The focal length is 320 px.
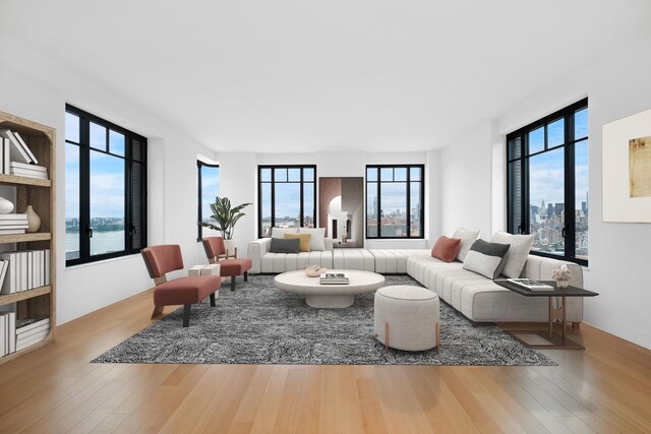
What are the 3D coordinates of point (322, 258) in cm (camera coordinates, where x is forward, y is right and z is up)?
(616, -5, -80)

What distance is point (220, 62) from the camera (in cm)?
332

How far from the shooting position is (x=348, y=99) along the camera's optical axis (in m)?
4.37

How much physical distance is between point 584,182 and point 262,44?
3.88 metres

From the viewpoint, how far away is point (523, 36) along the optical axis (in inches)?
111

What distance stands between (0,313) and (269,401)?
243 centimetres

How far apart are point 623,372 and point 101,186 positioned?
5.94 meters

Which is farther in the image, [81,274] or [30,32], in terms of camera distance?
[81,274]

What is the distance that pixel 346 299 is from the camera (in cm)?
418

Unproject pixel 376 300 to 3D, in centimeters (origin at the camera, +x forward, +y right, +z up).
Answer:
(298, 47, -77)

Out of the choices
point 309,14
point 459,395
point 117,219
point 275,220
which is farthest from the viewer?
point 275,220

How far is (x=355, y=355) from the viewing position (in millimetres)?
2689

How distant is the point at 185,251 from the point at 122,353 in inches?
141

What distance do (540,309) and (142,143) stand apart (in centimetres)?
610

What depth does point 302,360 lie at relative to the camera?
2.60 meters

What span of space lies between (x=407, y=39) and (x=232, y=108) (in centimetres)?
281

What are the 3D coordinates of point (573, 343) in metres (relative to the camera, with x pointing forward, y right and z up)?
(2.92, 2.25, -1.14)

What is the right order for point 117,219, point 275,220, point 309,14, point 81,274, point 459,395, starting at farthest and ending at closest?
point 275,220 → point 117,219 → point 81,274 → point 309,14 → point 459,395

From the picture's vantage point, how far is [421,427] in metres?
1.77

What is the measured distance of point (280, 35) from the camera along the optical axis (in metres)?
2.82

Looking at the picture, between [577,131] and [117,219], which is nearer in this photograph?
[577,131]

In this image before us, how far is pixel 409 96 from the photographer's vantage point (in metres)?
4.27
